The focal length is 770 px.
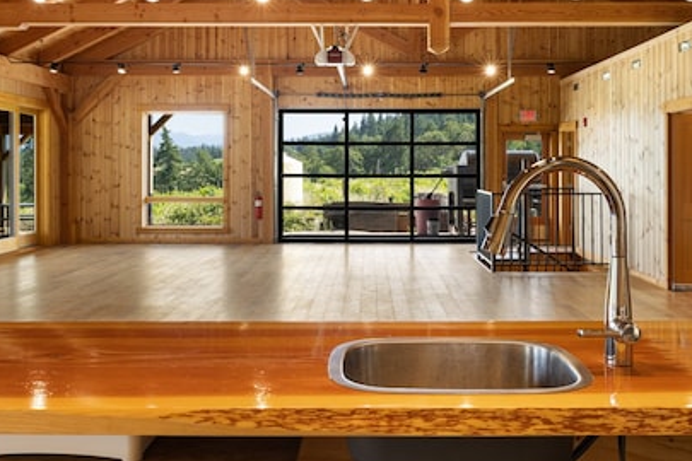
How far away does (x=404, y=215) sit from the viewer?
13.6 meters

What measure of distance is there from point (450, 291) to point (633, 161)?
3.42 metres

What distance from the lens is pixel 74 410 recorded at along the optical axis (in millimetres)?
1391

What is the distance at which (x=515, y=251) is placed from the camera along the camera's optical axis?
37.6ft

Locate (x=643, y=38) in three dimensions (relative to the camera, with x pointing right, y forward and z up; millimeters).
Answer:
(5013, 12924, 3244)

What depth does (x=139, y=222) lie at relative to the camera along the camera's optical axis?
13.3m

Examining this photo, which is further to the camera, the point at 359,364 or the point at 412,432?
the point at 359,364

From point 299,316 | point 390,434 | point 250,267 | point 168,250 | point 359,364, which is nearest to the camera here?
point 390,434

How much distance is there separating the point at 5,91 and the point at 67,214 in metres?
2.64

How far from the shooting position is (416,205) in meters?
13.6

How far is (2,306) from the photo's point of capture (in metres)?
7.06

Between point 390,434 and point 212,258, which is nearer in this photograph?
point 390,434

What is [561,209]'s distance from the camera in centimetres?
1299

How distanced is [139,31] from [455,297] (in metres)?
8.23

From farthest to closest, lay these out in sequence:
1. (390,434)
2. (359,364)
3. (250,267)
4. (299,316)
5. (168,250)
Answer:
(168,250), (250,267), (299,316), (359,364), (390,434)

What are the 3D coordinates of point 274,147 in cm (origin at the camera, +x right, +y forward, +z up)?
(-125, 1335, 145)

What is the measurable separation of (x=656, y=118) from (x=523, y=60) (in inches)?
180

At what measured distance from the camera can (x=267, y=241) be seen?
43.8 feet

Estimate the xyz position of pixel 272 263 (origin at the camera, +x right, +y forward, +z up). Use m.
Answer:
(-1.00, 10.43, -0.45)

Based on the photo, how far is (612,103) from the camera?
415 inches

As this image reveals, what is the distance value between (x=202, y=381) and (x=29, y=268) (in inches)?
357

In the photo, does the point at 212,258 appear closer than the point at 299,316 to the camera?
No

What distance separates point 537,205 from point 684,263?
470 cm
